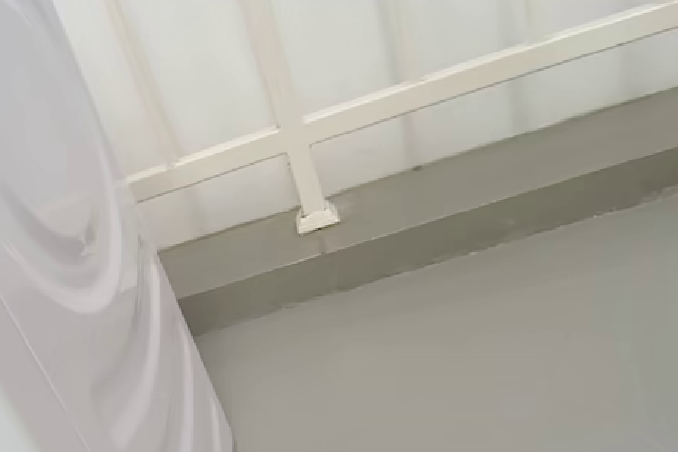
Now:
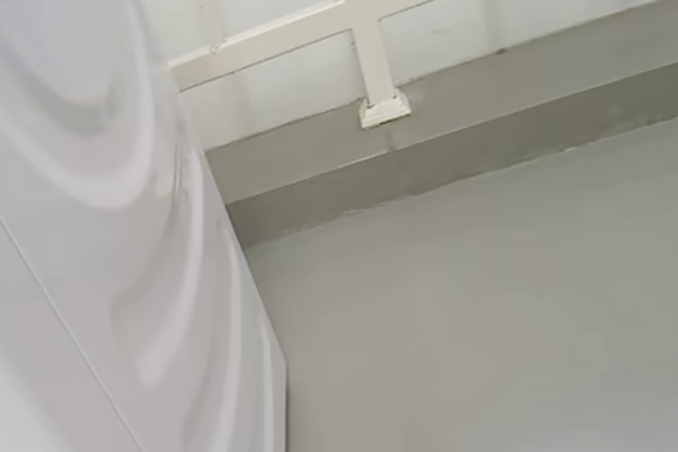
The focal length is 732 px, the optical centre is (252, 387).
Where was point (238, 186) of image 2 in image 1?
[189, 284]
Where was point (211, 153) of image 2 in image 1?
[164, 254]
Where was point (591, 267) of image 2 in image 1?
[488, 352]
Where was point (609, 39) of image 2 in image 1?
[507, 159]
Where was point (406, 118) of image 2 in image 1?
[335, 226]
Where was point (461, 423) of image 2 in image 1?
out of view
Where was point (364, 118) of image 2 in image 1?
[299, 225]
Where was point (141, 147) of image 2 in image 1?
[113, 263]
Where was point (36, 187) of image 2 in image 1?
[40, 302]
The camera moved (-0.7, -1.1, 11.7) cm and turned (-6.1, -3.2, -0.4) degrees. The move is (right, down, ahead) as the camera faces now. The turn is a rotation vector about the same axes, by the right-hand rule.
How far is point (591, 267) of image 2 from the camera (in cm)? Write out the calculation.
Match in image 1: (488, 352)
Lens distortion: small
Without the rotation = (488, 352) rotated by (6.1, 3.2, 0.4) degrees = (537, 274)
Shift in x = 537 - 591 = -54 px
Pixels from centre = 537 - 252 = 285 px
Depth = (focal length * move right - pixels from centre * move ahead) / shift = (732 * (-0.7) - 285 * 11.7) / (-54) = (-512.4 - 3334.5) / (-54) = -3846.9 / (-54) = 71.2 cm
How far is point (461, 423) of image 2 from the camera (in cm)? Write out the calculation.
Match in image 1: out of view, so can't triangulate
Depth by eye ≈ 62.3 cm
